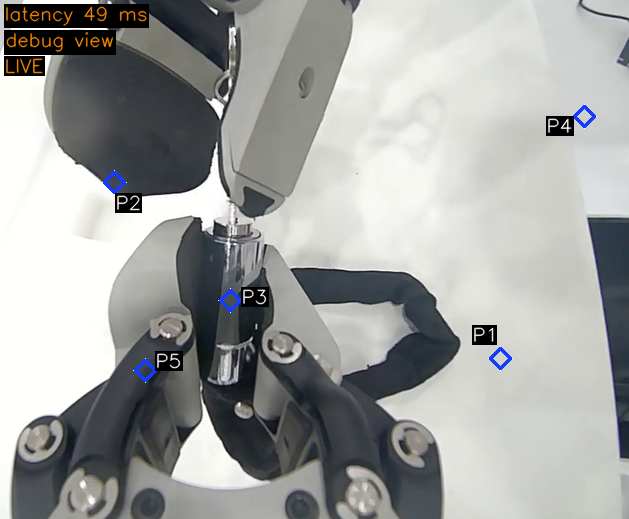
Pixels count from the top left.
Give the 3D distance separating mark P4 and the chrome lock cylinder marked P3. ~1.260 metres
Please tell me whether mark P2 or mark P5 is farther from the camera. mark P2
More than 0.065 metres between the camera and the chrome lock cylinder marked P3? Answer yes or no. yes
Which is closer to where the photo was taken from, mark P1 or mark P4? mark P1
